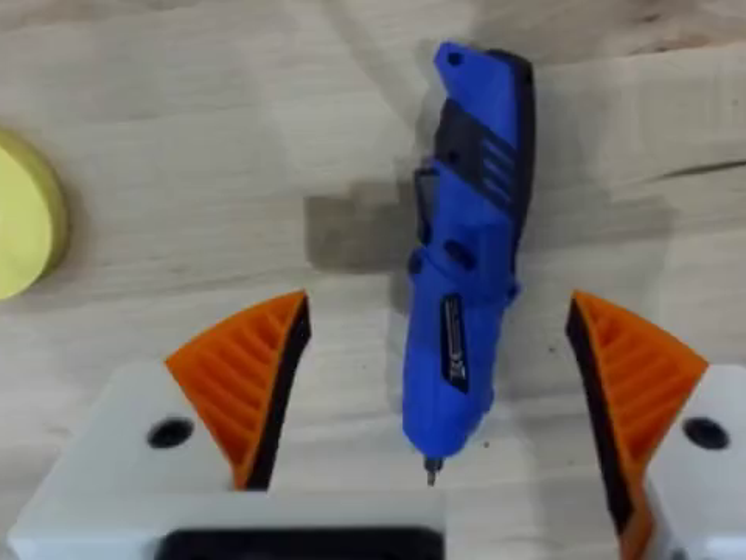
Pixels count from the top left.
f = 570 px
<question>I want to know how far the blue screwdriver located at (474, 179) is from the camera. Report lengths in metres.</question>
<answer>Approx. 0.25m.</answer>
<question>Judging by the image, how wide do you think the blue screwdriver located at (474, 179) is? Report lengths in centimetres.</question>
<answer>Approx. 5cm.</answer>
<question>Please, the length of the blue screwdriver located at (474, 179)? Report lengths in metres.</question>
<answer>Approx. 0.20m.</answer>
